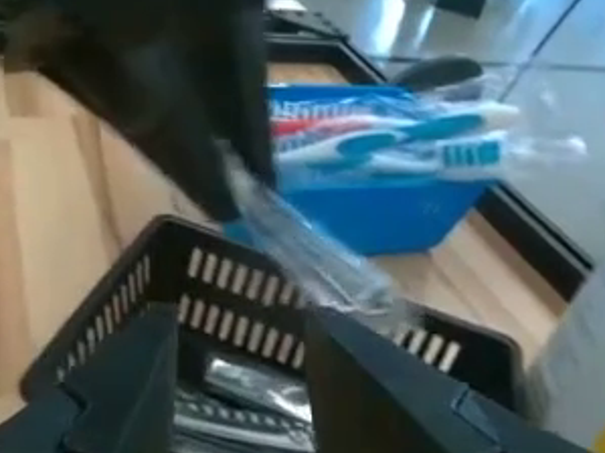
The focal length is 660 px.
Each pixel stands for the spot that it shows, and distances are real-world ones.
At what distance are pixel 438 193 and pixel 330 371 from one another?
0.279 meters

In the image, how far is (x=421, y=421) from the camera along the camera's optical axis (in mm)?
71

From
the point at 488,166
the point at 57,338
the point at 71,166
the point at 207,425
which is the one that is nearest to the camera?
the point at 57,338

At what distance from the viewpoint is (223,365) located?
282 mm

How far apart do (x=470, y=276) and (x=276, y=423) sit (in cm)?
17.7

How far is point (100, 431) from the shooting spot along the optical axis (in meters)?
0.061

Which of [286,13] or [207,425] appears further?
[286,13]

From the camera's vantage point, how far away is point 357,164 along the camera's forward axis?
0.352 meters

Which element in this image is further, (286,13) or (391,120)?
(286,13)

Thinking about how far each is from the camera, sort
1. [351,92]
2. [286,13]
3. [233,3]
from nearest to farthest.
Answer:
[233,3], [351,92], [286,13]

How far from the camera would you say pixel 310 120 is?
1.251 feet

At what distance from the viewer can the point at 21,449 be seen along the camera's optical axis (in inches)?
2.20

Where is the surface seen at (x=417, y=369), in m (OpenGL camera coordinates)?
(0.014, -0.017, -0.084)

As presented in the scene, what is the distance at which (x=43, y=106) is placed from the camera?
43.4 cm

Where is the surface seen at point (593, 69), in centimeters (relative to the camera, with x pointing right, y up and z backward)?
(143.5, 78.9, -356.1)

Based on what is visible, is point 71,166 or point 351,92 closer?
point 71,166

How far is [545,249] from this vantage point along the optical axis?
16.32 inches

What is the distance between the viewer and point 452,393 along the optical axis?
7.8cm

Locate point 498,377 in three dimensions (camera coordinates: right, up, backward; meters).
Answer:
(0.072, -0.056, -0.262)

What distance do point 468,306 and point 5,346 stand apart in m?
0.239

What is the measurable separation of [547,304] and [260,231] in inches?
10.24

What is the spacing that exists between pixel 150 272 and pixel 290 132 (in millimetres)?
137

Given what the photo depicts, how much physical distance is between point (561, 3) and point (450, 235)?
4.433m
